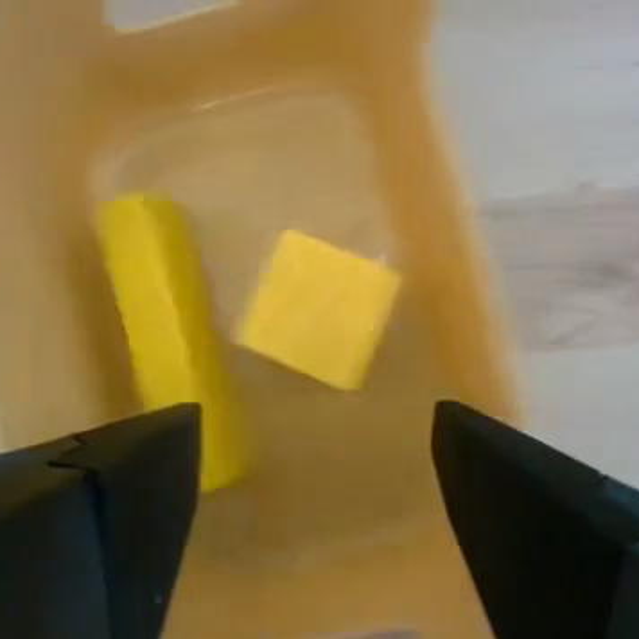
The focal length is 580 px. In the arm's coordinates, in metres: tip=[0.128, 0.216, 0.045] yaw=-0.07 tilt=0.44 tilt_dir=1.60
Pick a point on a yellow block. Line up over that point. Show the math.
Yellow block: at (316, 316)
Going straight down, the gripper lands at: (310, 413)
Error right in the picture ≈ 0.001 m
Error up in the picture ≈ 0.023 m
Picture right, in the arm's axes = (cos(yaw), sin(yaw)) = (cos(-0.07), sin(-0.07)) = (0.998, -0.070)
Picture up, in the arm's axes = (-sin(yaw), cos(yaw)) = (0.070, 0.998)
Move = error right × picture right + error up × picture up = 0.001 × (0.998, -0.070) + 0.023 × (0.070, 0.998) = (0.003, 0.023) m
Target = tip + move = (0.128, 0.216) + (0.003, 0.023) = (0.131, 0.239) m
Length of the move = √(0.003² + 0.023²) = 0.023 m
Lined up to begin with (within 0.02 m)? 0.023 ≥ 0.02, so no
